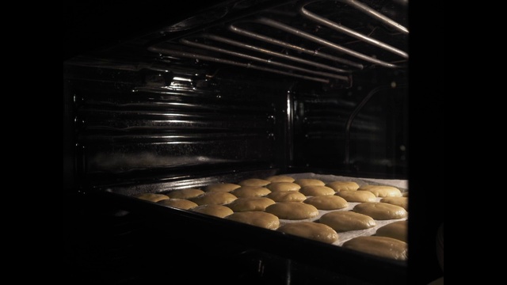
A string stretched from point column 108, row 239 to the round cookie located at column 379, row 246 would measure 36.3 cm.
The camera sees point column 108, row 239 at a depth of 69.2 cm.
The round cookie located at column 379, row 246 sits 56.0 cm from the camera.
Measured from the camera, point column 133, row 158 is 78.4 cm away.
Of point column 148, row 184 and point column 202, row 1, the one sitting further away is point column 148, row 184.
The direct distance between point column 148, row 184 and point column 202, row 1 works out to 40.0 cm.
